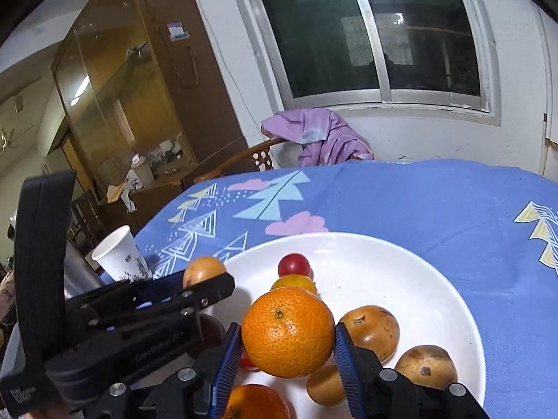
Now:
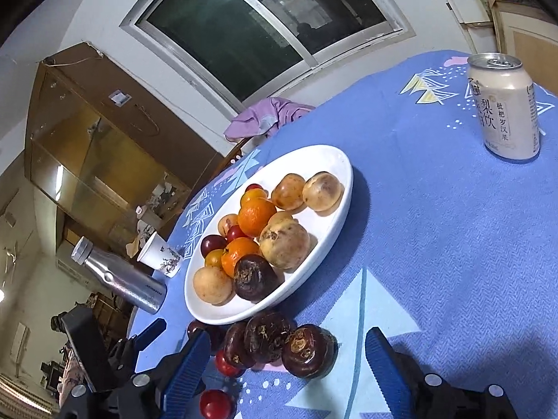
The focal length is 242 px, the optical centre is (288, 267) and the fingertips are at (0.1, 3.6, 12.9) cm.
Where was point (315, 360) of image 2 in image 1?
out of view
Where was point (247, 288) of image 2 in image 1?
out of view
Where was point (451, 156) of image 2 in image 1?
[553, 377]
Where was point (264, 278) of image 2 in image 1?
out of view
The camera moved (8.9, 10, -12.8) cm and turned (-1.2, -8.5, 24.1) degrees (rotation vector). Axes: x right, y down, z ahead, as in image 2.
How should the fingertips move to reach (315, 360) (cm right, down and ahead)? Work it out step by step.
Same point in image 1: out of view, so can't triangulate
Estimated depth ~ 15.4 cm
Right of the camera ~ 1.8 cm
Down from the camera ~ 6.2 cm
From the fingertips = (right, down, depth) - fingertips = (1.8, 6.2, 15.4) - (0.1, 3.6, 12.9) = (1.7, 2.6, 2.5) cm
Would closing now pinch that exact spot? no
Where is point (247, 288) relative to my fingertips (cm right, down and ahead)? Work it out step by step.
Same point in image 1: out of view, so can't triangulate
Estimated depth ~ 21.7 cm
Right of the camera = (x - centre x) * depth / focal length = (247 - 288) * 21.7 / 242 = -3.7 cm
Down from the camera = (y - centre y) * depth / focal length = (288 - 267) * 21.7 / 242 = 1.9 cm
From the fingertips = (right, down, depth) - fingertips = (-3.7, 1.9, 21.7) - (0.1, 3.6, 12.9) = (-3.8, -1.7, 8.8) cm
Would closing now pinch that exact spot? no
